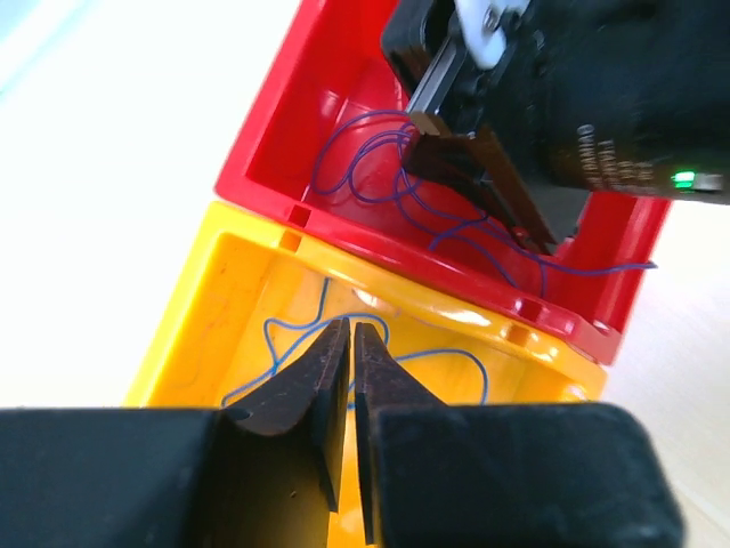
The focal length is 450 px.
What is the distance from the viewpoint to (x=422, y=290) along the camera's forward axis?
0.160m

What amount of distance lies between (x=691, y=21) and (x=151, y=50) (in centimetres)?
26.1

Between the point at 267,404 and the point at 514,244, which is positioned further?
the point at 514,244

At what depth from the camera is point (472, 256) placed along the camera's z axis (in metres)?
0.233

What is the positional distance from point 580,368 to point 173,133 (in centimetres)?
23.7

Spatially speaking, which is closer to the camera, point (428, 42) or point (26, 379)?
point (428, 42)

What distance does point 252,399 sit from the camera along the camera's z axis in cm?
8.3

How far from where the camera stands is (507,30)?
106 mm

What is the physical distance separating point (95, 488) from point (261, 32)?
0.270 metres

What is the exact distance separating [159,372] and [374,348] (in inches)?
3.86

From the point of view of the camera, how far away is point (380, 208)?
0.779 ft

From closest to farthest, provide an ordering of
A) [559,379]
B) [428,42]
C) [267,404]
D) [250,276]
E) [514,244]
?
1. [267,404]
2. [428,42]
3. [559,379]
4. [250,276]
5. [514,244]

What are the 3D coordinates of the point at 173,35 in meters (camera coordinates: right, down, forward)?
(-0.111, -0.139, 0.251)

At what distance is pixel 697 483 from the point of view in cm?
22.6

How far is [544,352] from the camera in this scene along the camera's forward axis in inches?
6.20

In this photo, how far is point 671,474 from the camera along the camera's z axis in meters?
0.227

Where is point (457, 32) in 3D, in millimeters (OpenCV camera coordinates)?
(21, -58, 104)
